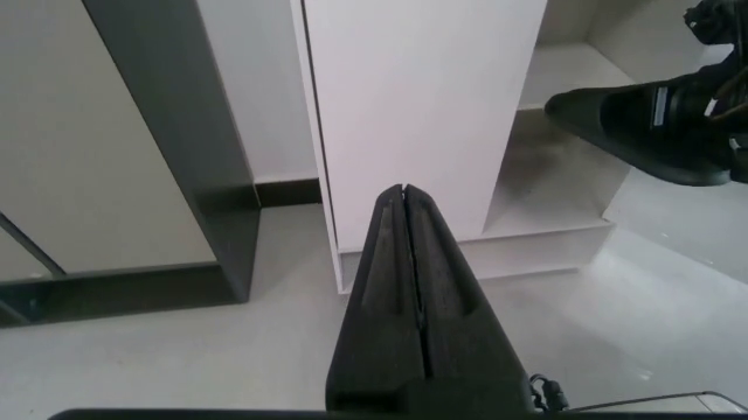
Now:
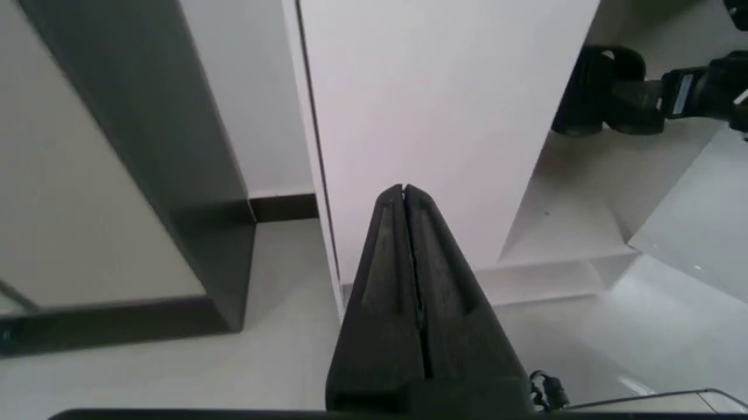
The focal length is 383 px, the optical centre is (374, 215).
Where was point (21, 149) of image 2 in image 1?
[67, 117]
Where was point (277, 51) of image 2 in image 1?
[282, 45]
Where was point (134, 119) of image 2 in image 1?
[160, 95]
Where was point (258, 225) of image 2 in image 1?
[263, 210]
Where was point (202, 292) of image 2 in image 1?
[214, 260]
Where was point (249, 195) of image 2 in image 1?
[255, 180]
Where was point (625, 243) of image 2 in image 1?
[600, 216]
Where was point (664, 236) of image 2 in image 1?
[633, 207]
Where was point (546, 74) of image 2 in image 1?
[511, 51]
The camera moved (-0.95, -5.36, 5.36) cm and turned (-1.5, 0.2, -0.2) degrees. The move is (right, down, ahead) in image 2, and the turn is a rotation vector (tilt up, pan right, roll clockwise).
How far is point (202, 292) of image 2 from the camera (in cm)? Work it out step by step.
Same point in image 1: (214, 260)
Lens distortion: small
Corrected for the turn = (214, 260) rotated by (1.5, -0.2, 0.2) degrees = (213, 249)
Disparity in y = 249 - 292 = -43 px
Pixels from centre = 249 - 215 = 34 px
Depth = (focal length × move down - pixels from centre × move ahead) / disparity = (383 × (-5.36) - 34 × 5.36) / (-43) = (-2052.88 - 182.24) / (-43) = -2235.12 / (-43) = 52.0 cm
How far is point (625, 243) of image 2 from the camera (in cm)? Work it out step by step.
Same point in image 1: (600, 216)
Lens distortion: small
Corrected for the turn = (600, 216) rotated by (1.5, -0.2, 0.2) degrees = (598, 207)
Disparity in y = 207 - 243 = -36 px
Pixels from centre = 207 - 215 = -8 px
Depth = (focal length × move down - pixels from centre × move ahead) / disparity = (383 × (-5.36) - (-8) × 5.36) / (-36) = (-2052.88 - (-42.88)) / (-36) = -2010 / (-36) = 55.8 cm
